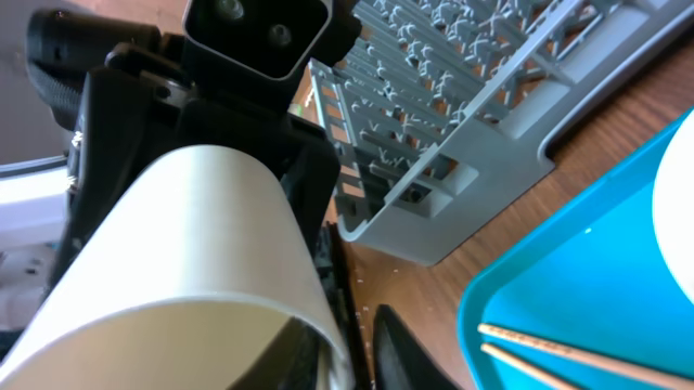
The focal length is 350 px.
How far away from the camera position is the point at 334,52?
0.138 m

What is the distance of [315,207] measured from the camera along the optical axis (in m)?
0.146

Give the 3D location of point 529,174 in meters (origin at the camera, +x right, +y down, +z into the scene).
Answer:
(0.151, -0.015, 0.284)

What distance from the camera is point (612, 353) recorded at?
0.216m

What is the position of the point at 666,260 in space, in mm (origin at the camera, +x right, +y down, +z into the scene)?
(176, 37, 191)

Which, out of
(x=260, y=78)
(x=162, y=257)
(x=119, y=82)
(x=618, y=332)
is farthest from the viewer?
(x=618, y=332)

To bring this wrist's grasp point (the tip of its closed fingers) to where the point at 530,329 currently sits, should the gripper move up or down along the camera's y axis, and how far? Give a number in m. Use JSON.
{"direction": "down", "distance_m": 0.067}

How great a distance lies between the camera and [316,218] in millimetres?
145

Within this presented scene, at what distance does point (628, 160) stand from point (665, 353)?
0.378 ft

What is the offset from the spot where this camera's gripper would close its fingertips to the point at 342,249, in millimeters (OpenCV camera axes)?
(-3, 49, 427)

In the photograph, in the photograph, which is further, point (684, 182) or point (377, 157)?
point (377, 157)

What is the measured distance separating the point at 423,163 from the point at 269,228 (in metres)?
0.198

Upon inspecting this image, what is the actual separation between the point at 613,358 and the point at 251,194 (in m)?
0.246

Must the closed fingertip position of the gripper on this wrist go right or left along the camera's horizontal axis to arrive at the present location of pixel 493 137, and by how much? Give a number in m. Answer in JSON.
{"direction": "right", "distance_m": 0.109}

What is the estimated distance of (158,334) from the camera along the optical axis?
0.100m

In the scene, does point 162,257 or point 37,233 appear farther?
point 37,233

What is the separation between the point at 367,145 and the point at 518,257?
23.3 centimetres

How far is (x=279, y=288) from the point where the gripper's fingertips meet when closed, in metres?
0.035

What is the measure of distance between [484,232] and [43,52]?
33.6 centimetres

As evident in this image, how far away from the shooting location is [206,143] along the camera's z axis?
5.43 inches

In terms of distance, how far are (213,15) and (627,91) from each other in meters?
0.285

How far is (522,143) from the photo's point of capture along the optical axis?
261mm

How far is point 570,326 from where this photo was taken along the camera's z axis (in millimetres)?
238

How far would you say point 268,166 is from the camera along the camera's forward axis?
155mm

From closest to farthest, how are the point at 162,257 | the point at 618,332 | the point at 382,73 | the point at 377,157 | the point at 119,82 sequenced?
the point at 162,257, the point at 119,82, the point at 618,332, the point at 382,73, the point at 377,157

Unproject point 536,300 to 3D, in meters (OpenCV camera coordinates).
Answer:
(0.145, 0.081, 0.264)
